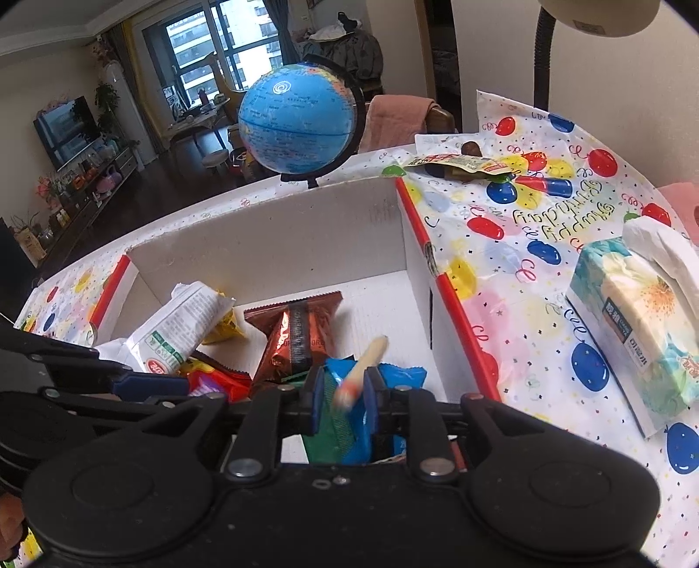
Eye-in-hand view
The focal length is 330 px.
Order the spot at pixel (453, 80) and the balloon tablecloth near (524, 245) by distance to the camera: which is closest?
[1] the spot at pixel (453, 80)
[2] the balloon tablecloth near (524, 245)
2
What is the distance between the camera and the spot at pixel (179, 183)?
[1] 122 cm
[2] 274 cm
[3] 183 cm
2
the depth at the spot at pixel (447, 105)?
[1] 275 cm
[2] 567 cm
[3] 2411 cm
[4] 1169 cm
1
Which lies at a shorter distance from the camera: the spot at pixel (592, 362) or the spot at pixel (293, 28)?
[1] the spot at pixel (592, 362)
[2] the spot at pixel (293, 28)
1
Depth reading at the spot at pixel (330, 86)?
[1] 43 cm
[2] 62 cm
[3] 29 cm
3
